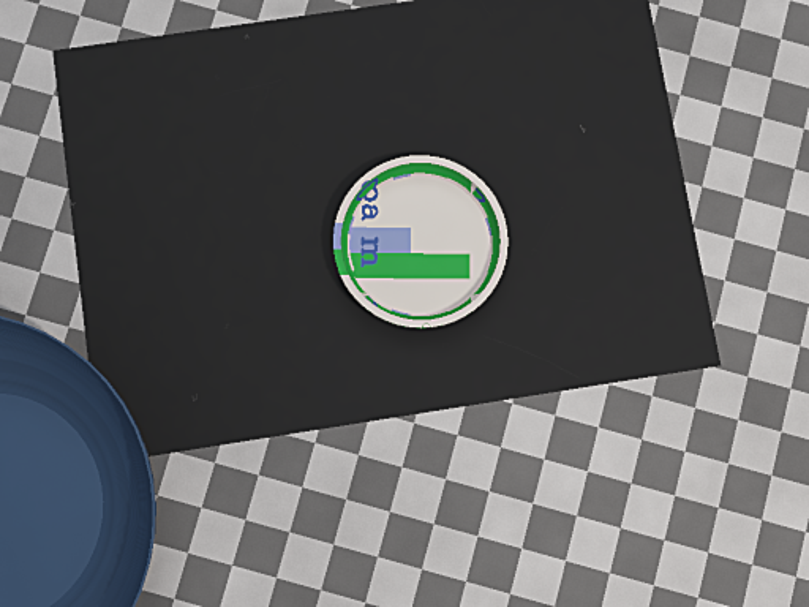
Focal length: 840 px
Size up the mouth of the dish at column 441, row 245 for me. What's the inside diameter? 86 mm
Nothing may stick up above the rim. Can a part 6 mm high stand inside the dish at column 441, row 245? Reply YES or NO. YES
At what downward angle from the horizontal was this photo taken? 83 deg
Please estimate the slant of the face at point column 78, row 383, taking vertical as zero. 46 deg
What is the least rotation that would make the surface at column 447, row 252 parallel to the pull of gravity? 90 deg
